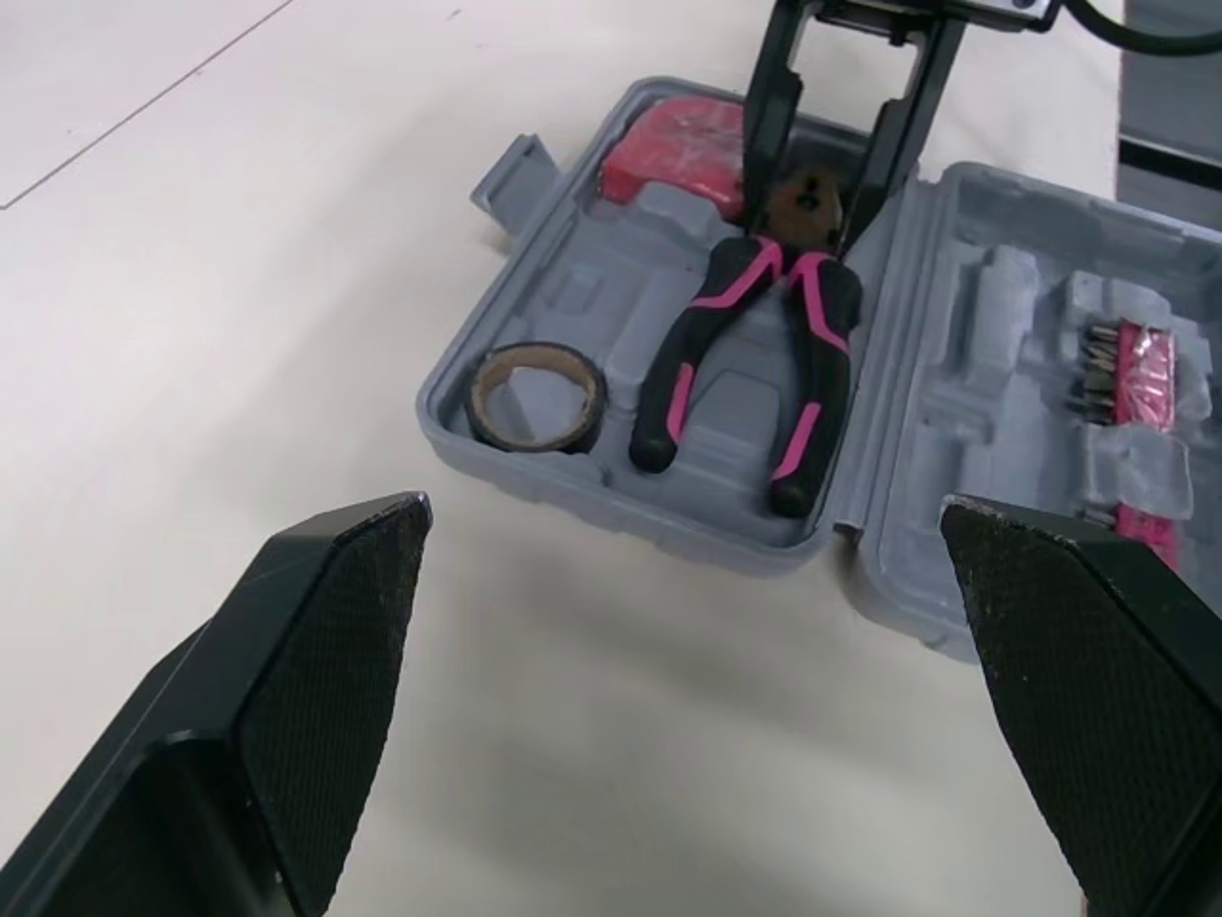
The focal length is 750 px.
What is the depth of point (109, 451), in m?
0.22
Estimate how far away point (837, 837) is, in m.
0.17
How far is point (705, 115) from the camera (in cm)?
29.9
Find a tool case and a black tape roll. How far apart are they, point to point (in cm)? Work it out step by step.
Tool case: at (986, 268), depth ≈ 26.2 cm
Black tape roll: at (531, 354), depth ≈ 23.3 cm
Offset across the image ≈ 16.1 cm
Depth offset = 26.2 - 23.3 = 2.9 cm
Distance = √(offset across the image² + depth offset²) = √(16.1² + 2.9²) = 16.4 cm
